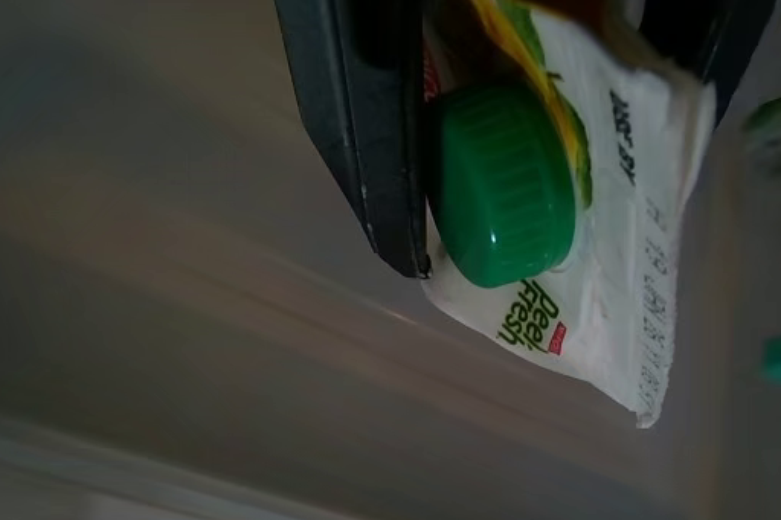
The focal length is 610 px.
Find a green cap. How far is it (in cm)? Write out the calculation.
Position in the image: (499, 185)
Edge pixels: (473, 88), (524, 277)
Apparent size = sqrt((524 - 473)^2 + (277 - 88)^2) = 196 px
Physical size: about 2.5 cm
Depth = focal length * physical size / apparent size = 610 * 2.5 / 196 = 7.8 cm
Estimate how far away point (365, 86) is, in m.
0.07
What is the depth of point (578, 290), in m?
0.09
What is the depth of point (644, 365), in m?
0.08
